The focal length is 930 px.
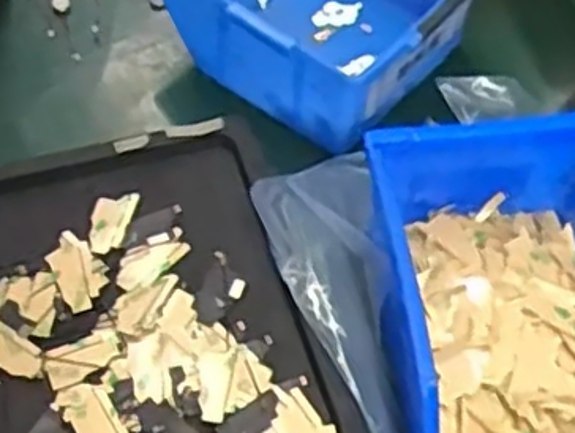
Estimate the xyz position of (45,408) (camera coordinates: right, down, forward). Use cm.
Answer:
(-9.9, 7.8, 37.0)

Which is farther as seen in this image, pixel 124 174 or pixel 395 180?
pixel 124 174

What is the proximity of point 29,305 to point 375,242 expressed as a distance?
15.9 centimetres

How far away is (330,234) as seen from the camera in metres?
0.426

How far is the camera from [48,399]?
0.375 m

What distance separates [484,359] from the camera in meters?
0.379

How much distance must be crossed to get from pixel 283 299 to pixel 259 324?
1.5 centimetres

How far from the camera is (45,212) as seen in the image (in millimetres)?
433

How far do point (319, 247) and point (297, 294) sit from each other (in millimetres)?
33

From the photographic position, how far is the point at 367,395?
368 millimetres

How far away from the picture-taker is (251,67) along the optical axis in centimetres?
47.9

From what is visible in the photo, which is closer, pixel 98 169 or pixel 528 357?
pixel 528 357

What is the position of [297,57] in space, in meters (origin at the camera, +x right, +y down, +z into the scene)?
(0.004, -0.073, 0.431)

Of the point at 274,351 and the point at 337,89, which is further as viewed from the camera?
the point at 337,89

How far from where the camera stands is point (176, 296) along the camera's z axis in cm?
40.3

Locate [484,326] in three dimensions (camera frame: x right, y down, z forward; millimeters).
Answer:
(80, 45, 386)

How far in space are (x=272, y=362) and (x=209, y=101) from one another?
0.180 meters

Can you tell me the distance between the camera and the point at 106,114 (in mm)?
499

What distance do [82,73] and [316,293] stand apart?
0.680 feet

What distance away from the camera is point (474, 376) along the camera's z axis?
376mm

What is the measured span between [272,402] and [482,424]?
8.4cm
